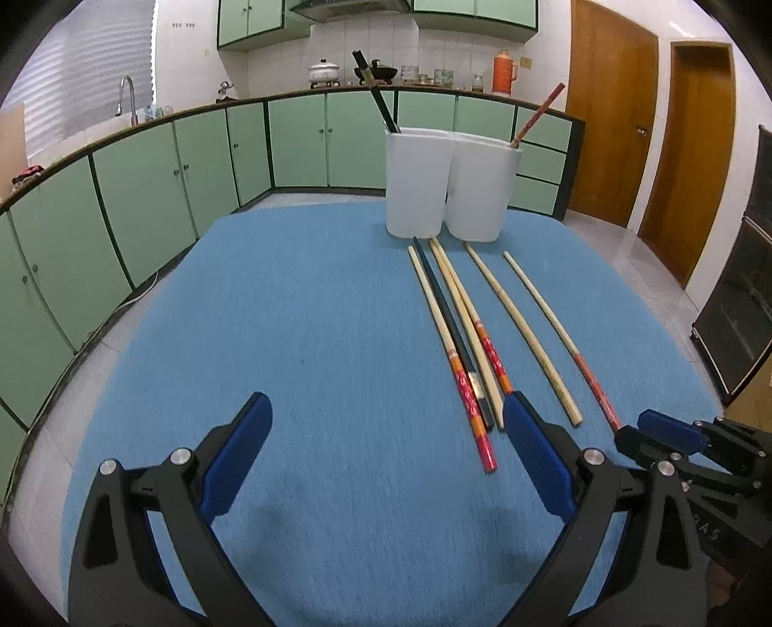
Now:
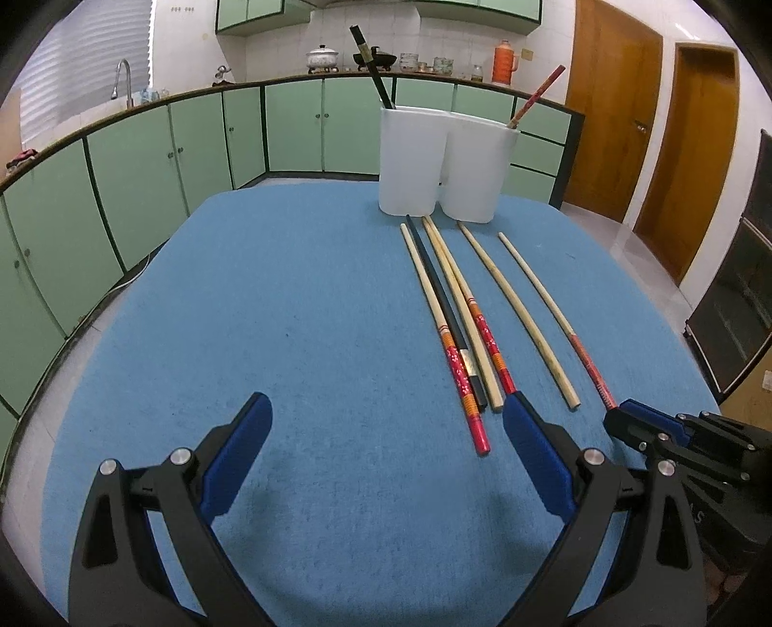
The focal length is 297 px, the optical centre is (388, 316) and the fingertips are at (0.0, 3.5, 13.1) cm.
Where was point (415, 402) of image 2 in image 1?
[426, 425]
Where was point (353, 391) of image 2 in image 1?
[366, 415]
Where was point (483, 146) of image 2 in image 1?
[487, 167]
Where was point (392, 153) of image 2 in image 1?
[399, 175]
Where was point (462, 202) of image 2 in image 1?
[468, 222]
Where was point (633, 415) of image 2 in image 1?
[646, 432]
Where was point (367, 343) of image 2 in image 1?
[377, 368]
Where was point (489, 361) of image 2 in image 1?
[496, 382]
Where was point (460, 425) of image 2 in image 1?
[469, 446]
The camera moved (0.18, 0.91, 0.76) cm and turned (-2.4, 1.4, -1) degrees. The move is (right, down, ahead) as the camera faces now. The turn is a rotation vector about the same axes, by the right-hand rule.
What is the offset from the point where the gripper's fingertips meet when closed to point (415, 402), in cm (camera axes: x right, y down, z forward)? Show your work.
In image 1: (426, 425)
Lens distortion: small
With the camera's turn undone = (426, 425) rotated by (2.4, -1.4, 1) degrees = (416, 411)
Shift in y = 411 - 402 = 9 px, too small to triangulate
Estimated depth ≈ 15.6 cm
Right of the camera ≈ 1.5 cm
Down from the camera ≈ 4.7 cm
From the fingertips = (right, down, depth) - fingertips = (1.5, 4.7, 15.6) - (0.0, 3.5, 13.1) = (1.5, 1.2, 2.5) cm
Would closing now pinch that exact spot? no
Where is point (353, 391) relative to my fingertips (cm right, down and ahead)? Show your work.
In image 1: (366, 415)
Lens distortion: too large to triangulate
Estimated depth ≈ 15.8 cm
Right of the camera = (x - centre x) * depth / focal length = (353 - 388) * 15.8 / 297 = -1.9 cm
Down from the camera = (y - centre y) * depth / focal length = (391 - 316) * 15.8 / 297 = 4.0 cm
From the fingertips = (right, down, depth) - fingertips = (-1.9, 4.0, 15.8) - (0.0, 3.5, 13.1) = (-1.9, 0.5, 2.7) cm
Would closing now pinch that exact spot? no
